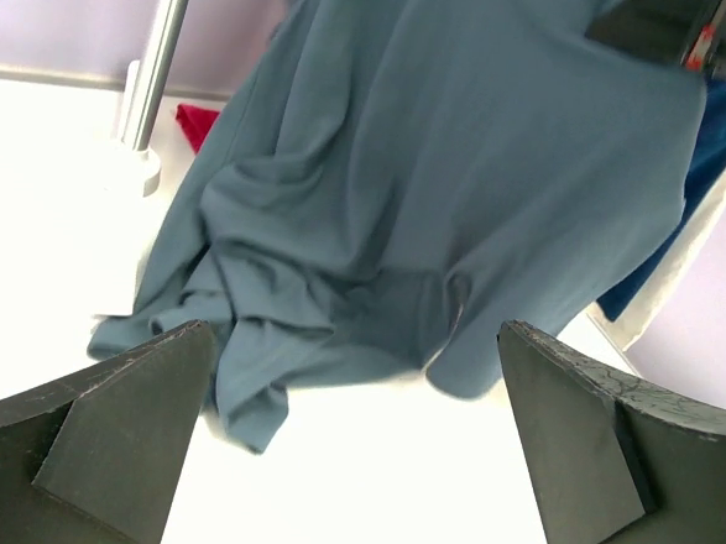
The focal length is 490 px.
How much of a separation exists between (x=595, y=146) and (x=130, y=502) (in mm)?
332

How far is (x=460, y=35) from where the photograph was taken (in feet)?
1.225

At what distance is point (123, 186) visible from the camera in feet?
1.525

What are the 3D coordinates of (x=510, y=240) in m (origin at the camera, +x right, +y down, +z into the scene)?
(0.115, -0.025, 0.376)

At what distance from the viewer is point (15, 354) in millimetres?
345

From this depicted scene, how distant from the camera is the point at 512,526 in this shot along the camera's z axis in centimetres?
43.6

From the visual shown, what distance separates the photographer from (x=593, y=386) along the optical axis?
0.090 m

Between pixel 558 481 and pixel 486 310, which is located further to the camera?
pixel 486 310

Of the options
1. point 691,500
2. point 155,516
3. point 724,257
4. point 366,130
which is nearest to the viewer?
point 691,500

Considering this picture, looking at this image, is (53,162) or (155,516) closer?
(155,516)

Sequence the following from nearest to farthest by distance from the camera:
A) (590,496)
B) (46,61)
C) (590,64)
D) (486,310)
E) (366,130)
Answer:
1. (590,496)
2. (590,64)
3. (486,310)
4. (366,130)
5. (46,61)

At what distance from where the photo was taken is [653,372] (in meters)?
0.733

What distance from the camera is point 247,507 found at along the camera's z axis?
348mm

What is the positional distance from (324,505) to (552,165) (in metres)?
0.309

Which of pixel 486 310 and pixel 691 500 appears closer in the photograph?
pixel 691 500

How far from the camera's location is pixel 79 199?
455 mm

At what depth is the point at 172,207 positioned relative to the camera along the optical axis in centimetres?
44.6

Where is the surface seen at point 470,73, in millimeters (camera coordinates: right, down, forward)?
(84, -155, 376)

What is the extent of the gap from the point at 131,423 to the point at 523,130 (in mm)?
335

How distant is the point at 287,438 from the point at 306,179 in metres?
0.243

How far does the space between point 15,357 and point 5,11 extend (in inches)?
15.20

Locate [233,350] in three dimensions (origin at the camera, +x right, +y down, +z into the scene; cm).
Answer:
(-10.9, 6.6, 40.6)

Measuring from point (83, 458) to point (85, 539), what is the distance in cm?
1.5
